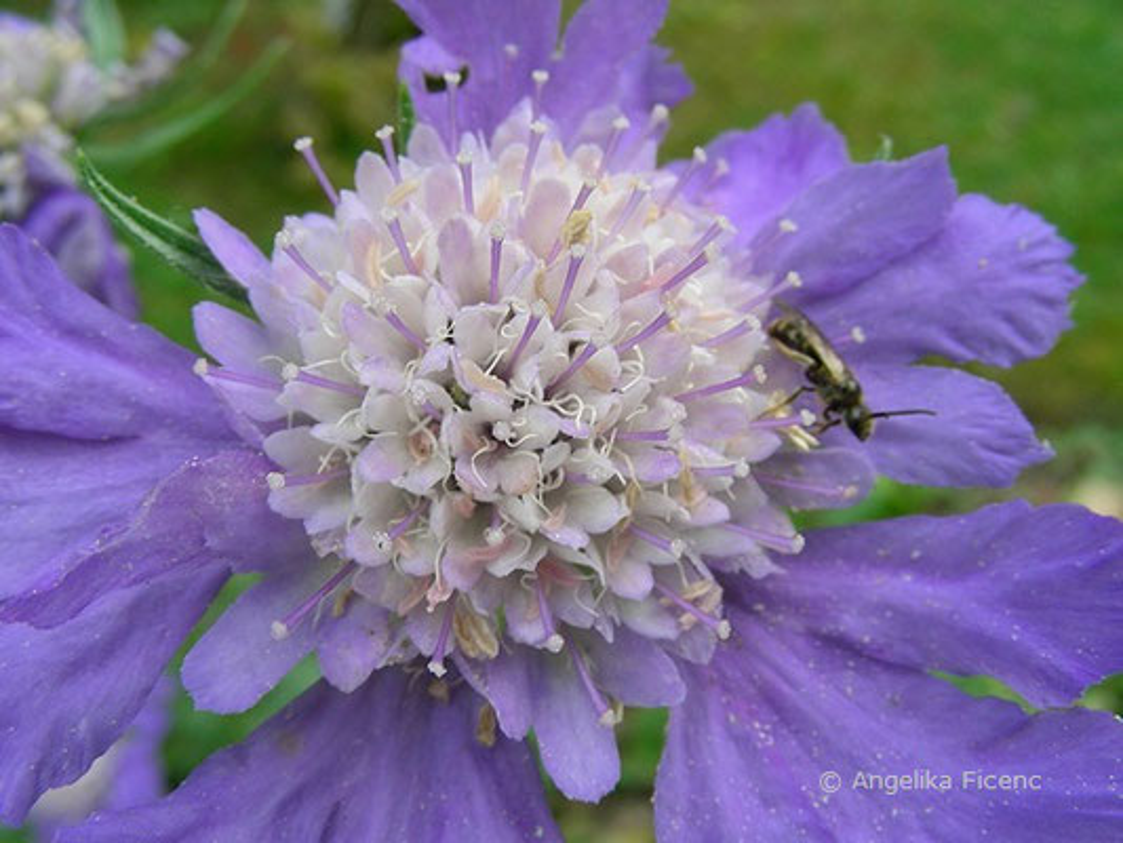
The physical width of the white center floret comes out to 2.7 centimeters.
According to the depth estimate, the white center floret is 9.6 centimeters from the camera.
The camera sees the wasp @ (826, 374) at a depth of 10.1 centimeters.
